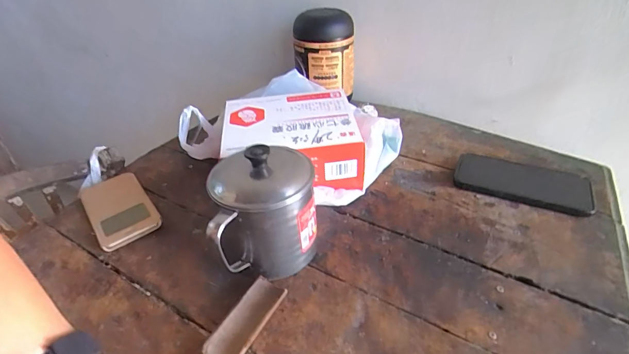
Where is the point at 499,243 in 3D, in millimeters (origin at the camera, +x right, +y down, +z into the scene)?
(210, 76, 414)

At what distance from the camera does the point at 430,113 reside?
27.09 inches

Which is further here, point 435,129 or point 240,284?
point 435,129

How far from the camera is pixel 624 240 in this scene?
41.6 centimetres

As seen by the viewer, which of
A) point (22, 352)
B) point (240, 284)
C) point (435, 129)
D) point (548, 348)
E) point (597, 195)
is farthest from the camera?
point (435, 129)

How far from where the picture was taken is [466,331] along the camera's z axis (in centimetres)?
33.6

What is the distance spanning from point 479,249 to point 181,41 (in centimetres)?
85.6

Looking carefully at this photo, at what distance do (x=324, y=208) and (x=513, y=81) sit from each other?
0.378 meters

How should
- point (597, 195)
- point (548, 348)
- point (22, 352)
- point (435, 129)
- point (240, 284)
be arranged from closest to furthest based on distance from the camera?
point (22, 352), point (548, 348), point (240, 284), point (597, 195), point (435, 129)

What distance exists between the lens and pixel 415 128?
61.6 cm

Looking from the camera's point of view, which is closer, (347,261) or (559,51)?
(347,261)

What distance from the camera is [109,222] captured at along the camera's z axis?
0.469 meters

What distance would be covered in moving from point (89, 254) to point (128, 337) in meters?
0.146

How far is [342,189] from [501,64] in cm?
32.4

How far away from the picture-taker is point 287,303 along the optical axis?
0.370 m

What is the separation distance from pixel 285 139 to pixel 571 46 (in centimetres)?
41.7

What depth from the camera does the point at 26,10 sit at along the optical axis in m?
1.092

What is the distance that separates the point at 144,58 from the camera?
102.7 cm

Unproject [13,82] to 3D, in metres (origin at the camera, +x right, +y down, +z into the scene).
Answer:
(-1.071, -0.335, 1.296)

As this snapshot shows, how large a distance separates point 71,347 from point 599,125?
717 mm

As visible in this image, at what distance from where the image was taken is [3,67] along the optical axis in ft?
4.165

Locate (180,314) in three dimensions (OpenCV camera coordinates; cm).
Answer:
(-13.6, 14.0, 37.1)

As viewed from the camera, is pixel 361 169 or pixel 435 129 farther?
pixel 435 129
